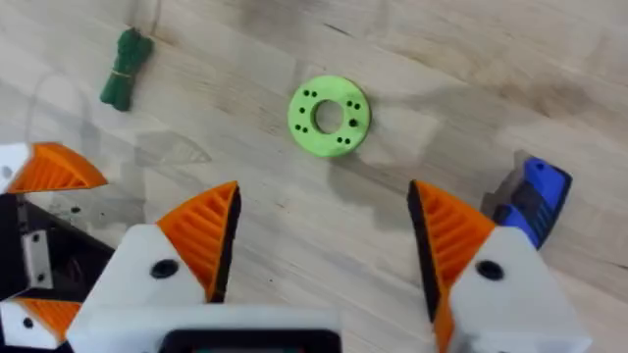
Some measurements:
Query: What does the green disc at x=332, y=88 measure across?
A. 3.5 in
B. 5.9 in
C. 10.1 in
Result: A
